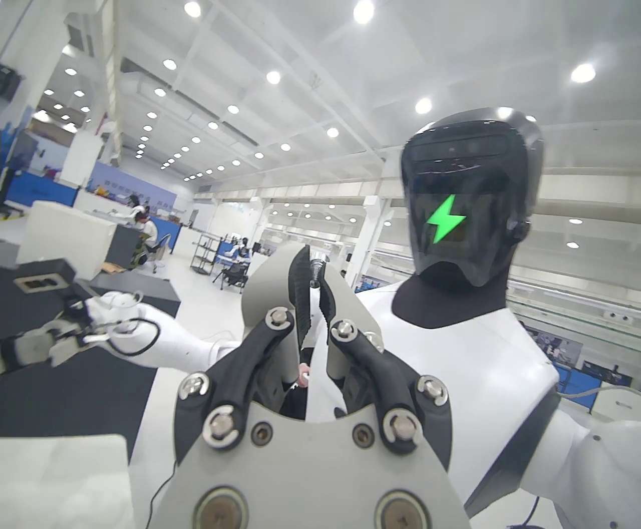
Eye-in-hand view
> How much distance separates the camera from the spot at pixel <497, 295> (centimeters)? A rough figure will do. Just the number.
32
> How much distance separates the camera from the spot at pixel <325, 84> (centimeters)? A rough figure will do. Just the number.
426
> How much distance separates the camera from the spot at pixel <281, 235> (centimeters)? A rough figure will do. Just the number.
789
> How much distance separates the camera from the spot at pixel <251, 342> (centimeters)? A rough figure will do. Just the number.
8
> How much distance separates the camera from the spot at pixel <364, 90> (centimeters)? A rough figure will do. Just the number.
411
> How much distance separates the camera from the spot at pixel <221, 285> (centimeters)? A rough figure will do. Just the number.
533
